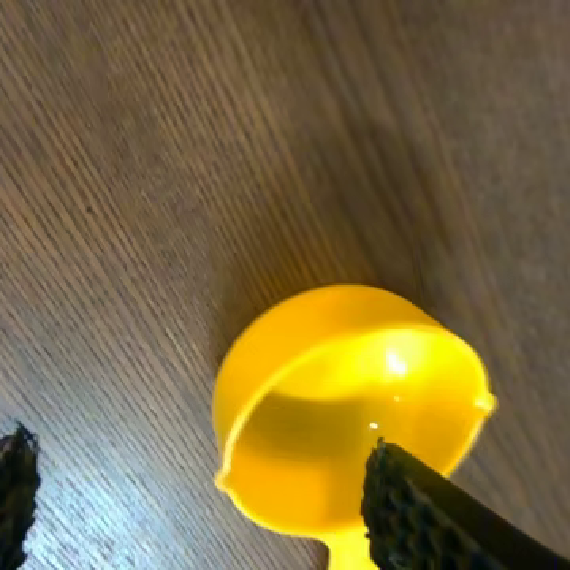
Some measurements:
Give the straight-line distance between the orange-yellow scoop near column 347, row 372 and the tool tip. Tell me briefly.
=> The separation between the fingertips and the orange-yellow scoop near column 347, row 372 measures 65 millimeters.
